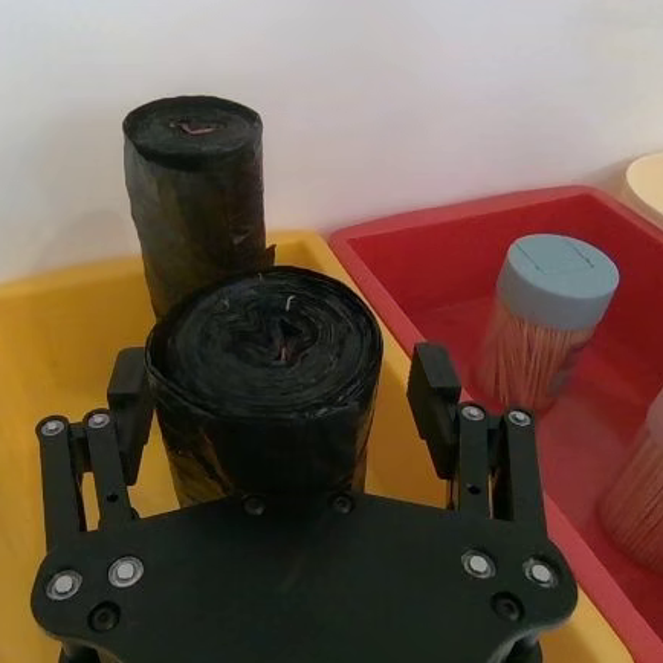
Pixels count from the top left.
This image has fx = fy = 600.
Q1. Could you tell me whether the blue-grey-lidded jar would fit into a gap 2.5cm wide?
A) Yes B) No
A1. B

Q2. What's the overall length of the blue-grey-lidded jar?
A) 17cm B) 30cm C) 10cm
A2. C

